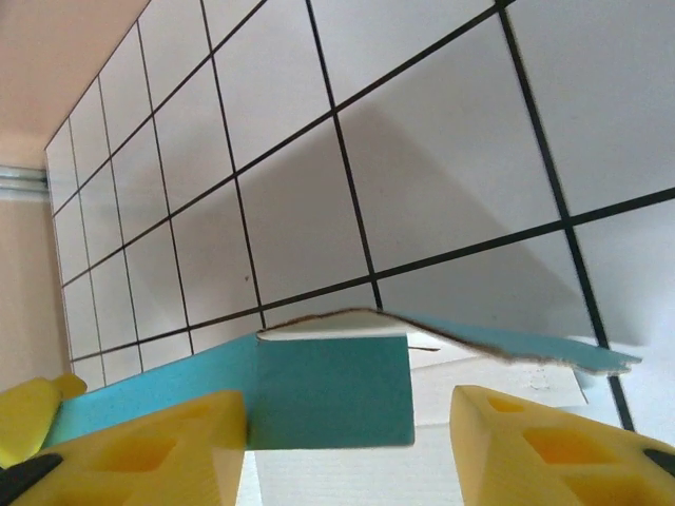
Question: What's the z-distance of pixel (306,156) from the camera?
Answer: 0.260 meters

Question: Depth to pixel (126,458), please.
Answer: 0.071 meters

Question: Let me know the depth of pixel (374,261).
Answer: 0.230 meters

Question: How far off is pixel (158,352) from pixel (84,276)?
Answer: 0.191 meters

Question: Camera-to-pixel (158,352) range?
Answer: 0.392 meters

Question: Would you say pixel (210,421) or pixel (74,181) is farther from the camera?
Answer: pixel (74,181)

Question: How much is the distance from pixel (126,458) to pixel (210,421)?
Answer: 0.015 meters

